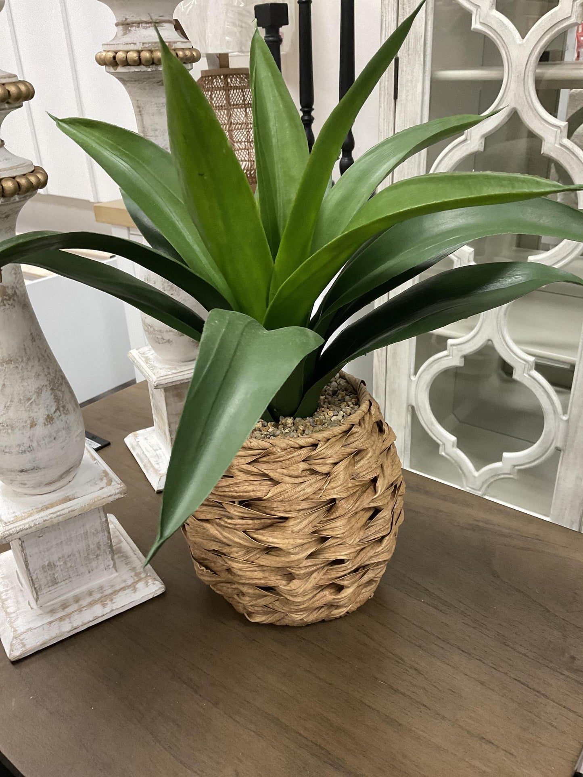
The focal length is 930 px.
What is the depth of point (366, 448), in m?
0.77
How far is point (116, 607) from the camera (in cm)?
87.4
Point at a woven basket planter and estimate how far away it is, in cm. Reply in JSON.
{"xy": [304, 521], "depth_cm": 75.2}
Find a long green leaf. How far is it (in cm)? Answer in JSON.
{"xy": [217, 188], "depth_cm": 68.0}
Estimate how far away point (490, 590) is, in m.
0.88
